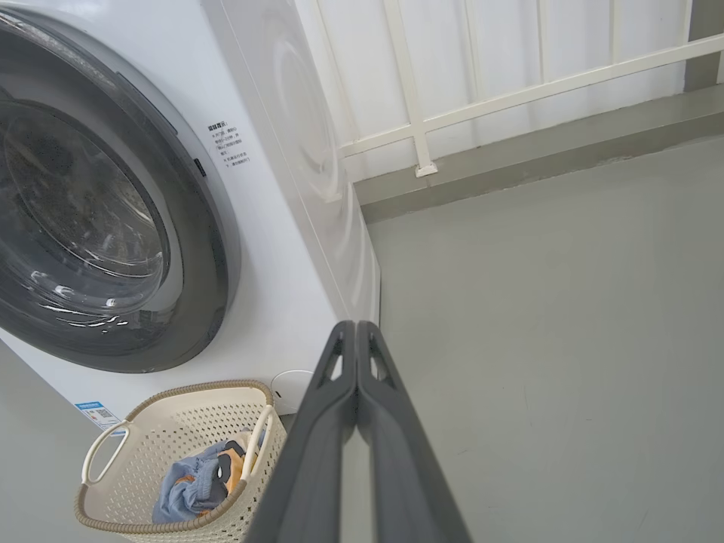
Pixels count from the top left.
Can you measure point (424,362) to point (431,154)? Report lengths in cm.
83.5 cm
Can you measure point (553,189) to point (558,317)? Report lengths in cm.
50.6 cm
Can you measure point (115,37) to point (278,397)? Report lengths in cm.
51.0 cm
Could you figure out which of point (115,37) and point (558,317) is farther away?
point (558,317)
